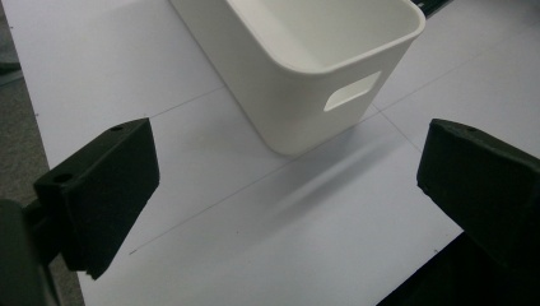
> Measure how much further back point x=399, y=116 is relative to point x=340, y=208. Give it in metres. Leave out the unit.
0.043
> Roughly how far is point x=399, y=40 from point x=191, y=144 in the actual scene? Give it in metres. Leave out the unit.
0.156
> Which of these is closer to the viewer: point x=399, y=40 or point x=162, y=241?
point x=399, y=40
> Determine the distance from point x=340, y=208 to point x=162, y=241. Give it in metres. Leave out the unit.
0.122
